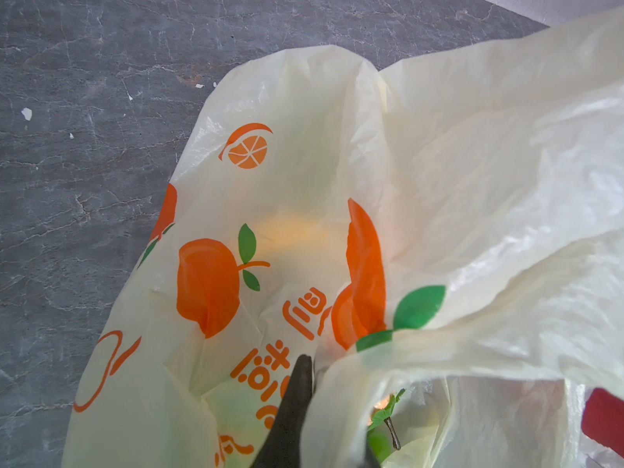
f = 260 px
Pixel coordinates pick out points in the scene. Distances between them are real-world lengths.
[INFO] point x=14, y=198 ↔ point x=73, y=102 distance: 82 millimeters
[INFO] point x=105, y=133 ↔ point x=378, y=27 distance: 326 millimeters
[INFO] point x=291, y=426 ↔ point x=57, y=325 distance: 205 millimeters
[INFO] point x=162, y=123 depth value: 227 millimeters
